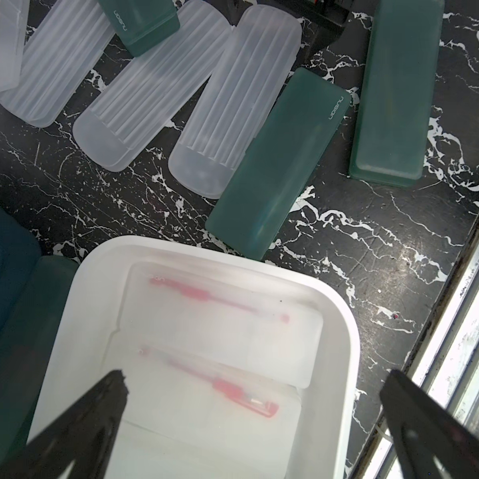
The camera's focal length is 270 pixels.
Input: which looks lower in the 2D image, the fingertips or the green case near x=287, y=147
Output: the fingertips
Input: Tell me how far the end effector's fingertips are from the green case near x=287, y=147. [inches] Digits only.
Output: 9.2
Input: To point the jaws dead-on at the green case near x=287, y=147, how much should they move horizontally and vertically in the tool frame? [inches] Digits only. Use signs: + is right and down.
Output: [1.3, -1.4]
